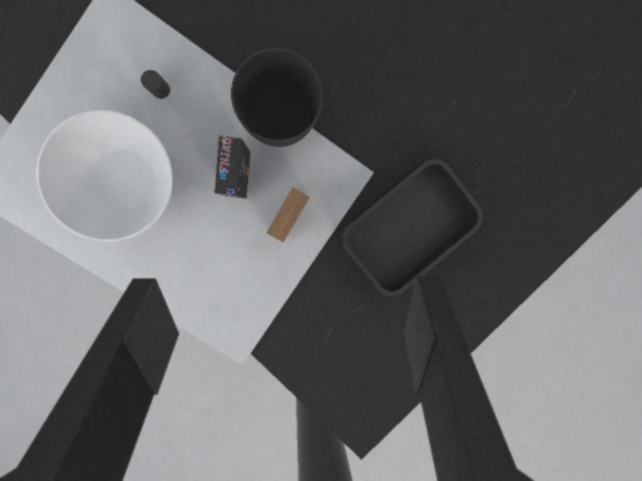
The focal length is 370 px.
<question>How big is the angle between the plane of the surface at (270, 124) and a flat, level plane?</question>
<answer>0°</answer>
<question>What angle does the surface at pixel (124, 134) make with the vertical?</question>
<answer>38°</answer>
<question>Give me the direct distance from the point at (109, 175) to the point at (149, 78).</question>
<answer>11.8 cm</answer>
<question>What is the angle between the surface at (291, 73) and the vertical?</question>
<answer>7°</answer>
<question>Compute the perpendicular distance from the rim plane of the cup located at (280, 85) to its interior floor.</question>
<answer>6.6 cm</answer>
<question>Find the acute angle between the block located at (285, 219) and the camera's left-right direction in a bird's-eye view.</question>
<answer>60°</answer>
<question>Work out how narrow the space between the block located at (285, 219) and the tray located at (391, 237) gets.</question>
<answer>5.3 cm</answer>
